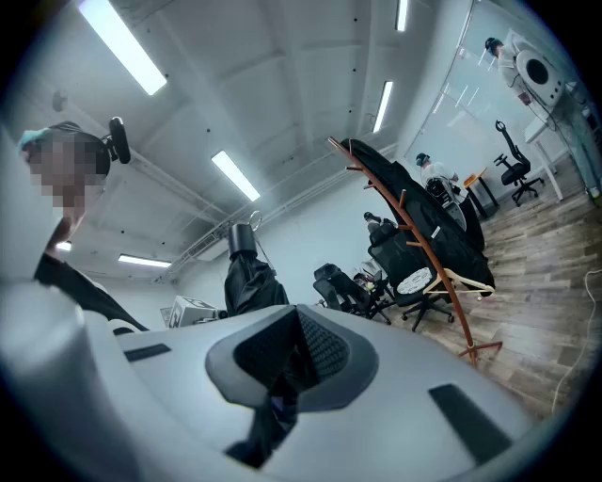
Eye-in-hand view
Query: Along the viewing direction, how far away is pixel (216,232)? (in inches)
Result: 128.3
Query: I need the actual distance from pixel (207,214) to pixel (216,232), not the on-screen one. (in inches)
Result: 20.4
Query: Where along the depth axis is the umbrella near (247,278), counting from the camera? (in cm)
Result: 14.6
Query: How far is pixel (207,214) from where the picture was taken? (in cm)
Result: 304.3
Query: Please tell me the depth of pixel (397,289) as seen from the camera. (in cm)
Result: 133.7
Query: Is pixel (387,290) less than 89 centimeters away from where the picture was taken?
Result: nope
